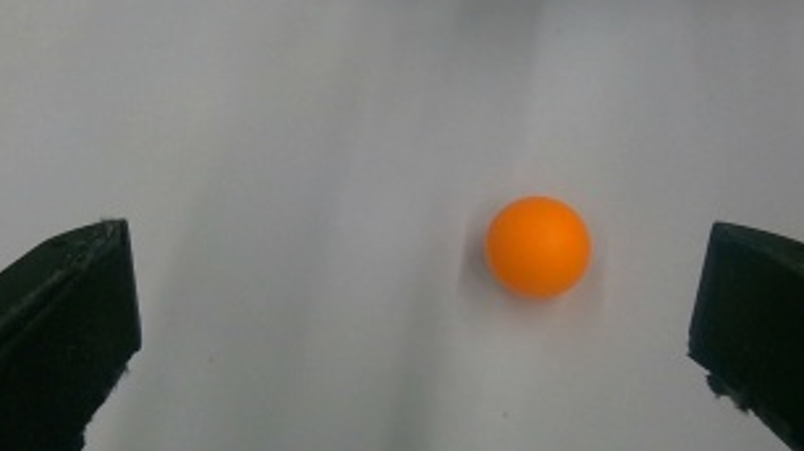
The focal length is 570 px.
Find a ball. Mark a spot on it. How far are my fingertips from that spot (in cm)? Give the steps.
Where the fingertips would meet: at (412, 239), depth ≈ 11.4 cm
Ball: at (538, 247), depth ≈ 21.4 cm
Ahead = object depth - fingertip depth = 21.4 - 11.4 = 10.0 cm
Right of the fingertips ≈ 5.6 cm
Down from the fingertips ≈ 1.0 cm
Distance = √(ahead² + right² + down²) = √(10.0² + 5.6² + 1.0²) = 11.5 cm
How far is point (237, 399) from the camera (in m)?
0.244
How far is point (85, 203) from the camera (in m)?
0.297
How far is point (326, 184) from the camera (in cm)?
27.7
